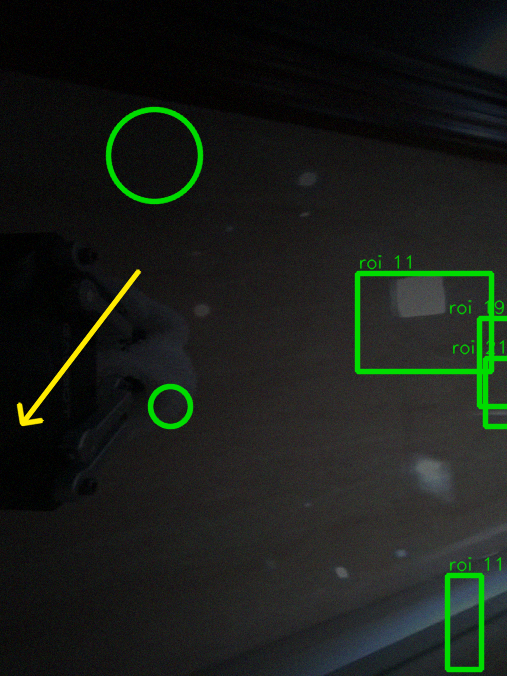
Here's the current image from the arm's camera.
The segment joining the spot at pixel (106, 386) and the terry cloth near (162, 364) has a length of 3 centimeters.
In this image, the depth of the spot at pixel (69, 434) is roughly 15 centimeters.
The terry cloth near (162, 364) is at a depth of 21 centimeters.
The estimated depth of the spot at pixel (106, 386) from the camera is 19 centimeters.
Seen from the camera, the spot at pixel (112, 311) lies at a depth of 17 centimeters.
